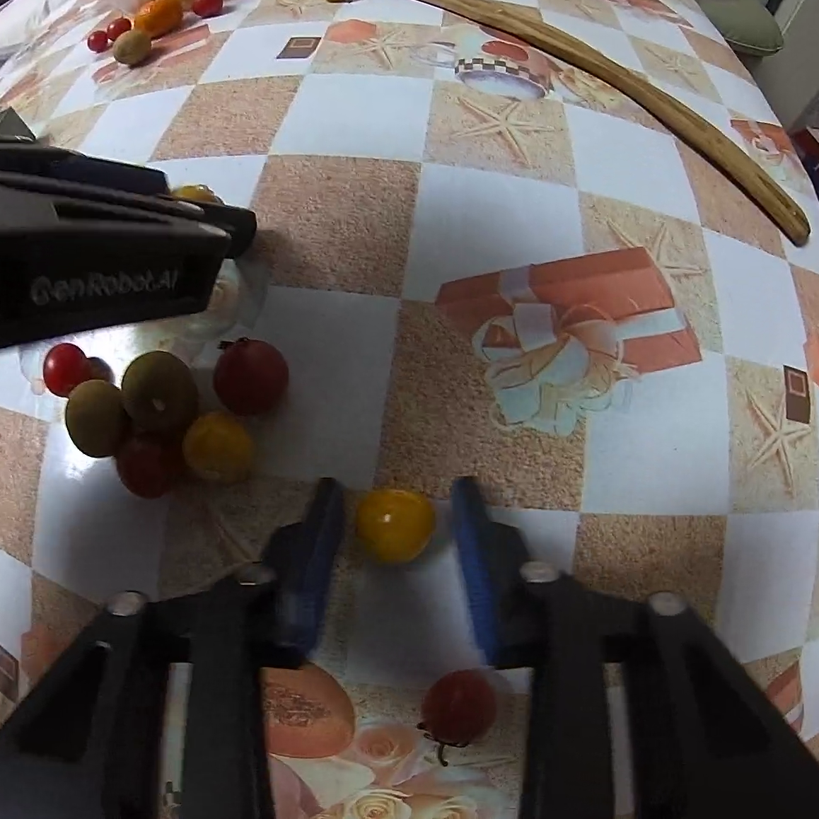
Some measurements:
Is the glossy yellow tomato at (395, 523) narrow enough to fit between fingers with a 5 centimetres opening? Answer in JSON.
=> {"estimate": true}
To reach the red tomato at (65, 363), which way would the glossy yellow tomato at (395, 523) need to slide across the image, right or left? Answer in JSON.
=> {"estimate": "left"}
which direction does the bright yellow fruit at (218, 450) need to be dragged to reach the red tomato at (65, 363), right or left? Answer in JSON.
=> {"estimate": "left"}
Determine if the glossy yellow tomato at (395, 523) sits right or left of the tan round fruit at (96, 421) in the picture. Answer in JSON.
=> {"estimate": "right"}
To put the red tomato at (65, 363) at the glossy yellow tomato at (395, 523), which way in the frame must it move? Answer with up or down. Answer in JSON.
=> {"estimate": "down"}
